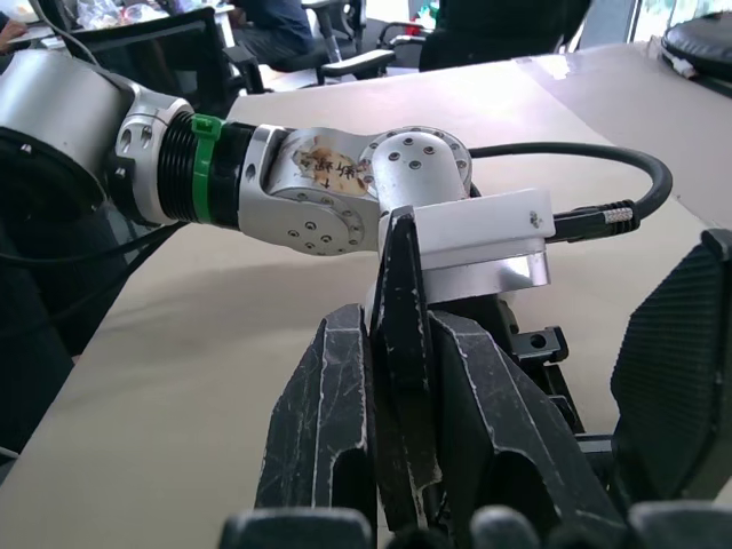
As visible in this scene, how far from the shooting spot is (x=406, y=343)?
7.9 centimetres

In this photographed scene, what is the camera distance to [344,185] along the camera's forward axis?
216mm

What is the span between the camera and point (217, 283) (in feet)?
0.94

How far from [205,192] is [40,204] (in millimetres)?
80

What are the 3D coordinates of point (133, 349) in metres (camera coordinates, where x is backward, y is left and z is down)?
(-0.251, 0.132, 0.047)

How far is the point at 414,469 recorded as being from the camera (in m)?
0.08

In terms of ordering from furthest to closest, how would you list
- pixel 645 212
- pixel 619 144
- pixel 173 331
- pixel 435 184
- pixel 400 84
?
1. pixel 400 84
2. pixel 619 144
3. pixel 173 331
4. pixel 435 184
5. pixel 645 212

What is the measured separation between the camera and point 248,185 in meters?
0.22

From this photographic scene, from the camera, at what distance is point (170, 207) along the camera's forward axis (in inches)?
9.05

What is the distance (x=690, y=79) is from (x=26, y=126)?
574 millimetres

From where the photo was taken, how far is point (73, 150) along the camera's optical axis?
0.676 feet

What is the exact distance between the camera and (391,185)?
19.9 centimetres

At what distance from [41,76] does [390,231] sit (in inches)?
8.34

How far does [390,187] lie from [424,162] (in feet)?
0.06

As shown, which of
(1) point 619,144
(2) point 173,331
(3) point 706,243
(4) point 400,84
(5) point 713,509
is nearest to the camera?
(5) point 713,509

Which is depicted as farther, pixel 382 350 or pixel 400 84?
pixel 400 84

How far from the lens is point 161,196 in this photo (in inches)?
8.89

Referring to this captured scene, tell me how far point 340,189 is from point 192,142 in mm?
77

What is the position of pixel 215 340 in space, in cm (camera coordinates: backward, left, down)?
(-25.0, 8.5, 4.2)

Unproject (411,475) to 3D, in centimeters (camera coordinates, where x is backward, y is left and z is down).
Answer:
(-8.0, -0.8, 3.7)

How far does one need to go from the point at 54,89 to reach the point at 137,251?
5.88 inches

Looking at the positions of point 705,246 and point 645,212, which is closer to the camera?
point 705,246

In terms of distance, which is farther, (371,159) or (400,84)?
(400,84)
